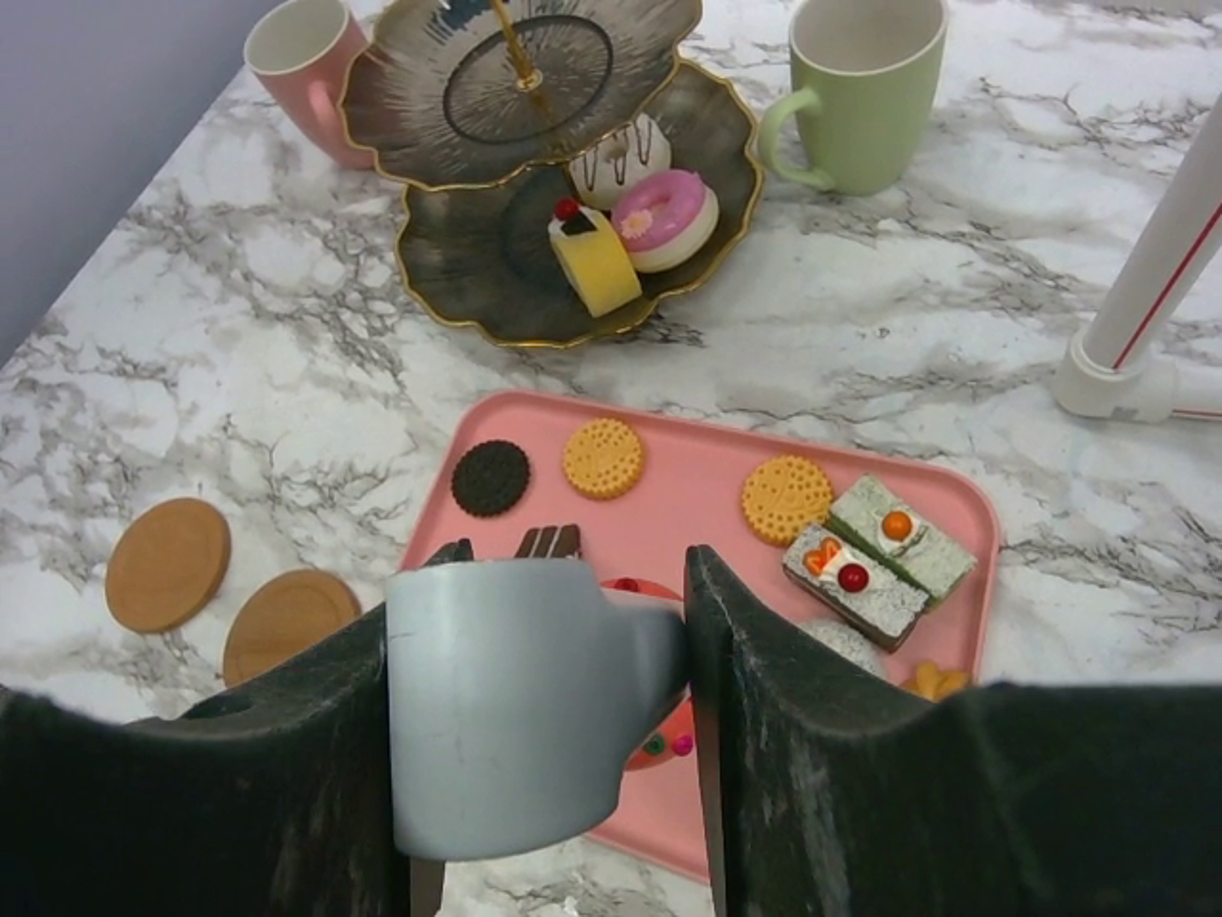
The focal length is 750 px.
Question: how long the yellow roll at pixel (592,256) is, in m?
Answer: About 0.059 m.

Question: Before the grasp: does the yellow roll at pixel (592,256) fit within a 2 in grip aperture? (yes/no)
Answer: Yes.

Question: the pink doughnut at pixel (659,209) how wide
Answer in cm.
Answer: About 6.0 cm.

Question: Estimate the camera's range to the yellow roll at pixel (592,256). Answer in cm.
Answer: About 43.6 cm.

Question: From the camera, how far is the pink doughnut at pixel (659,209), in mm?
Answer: About 450 mm.

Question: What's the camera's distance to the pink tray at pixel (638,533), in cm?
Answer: About 41.6 cm.

